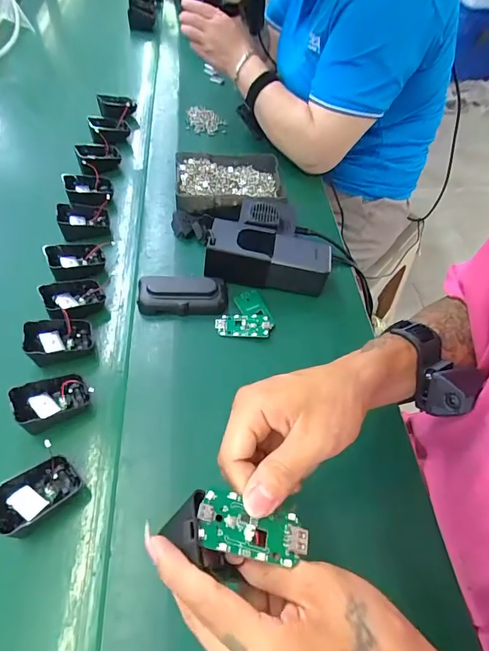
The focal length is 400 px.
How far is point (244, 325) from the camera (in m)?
0.48
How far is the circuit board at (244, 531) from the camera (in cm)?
22.5
